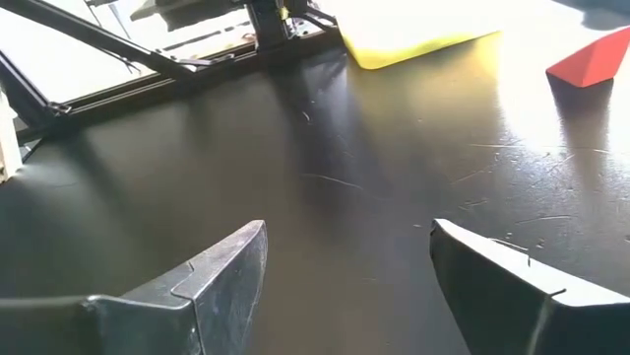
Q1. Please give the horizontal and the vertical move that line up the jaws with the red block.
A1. right 7.7 inches / up 2.0 inches

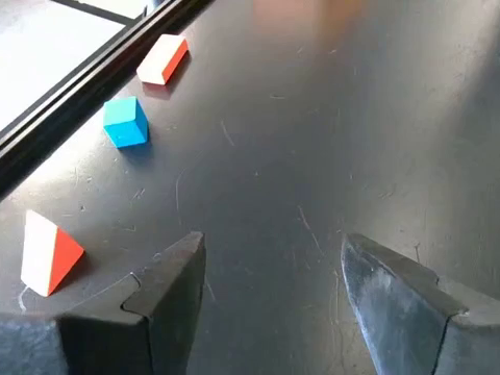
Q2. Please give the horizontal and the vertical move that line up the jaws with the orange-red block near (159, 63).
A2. left 3.9 inches / up 2.4 inches

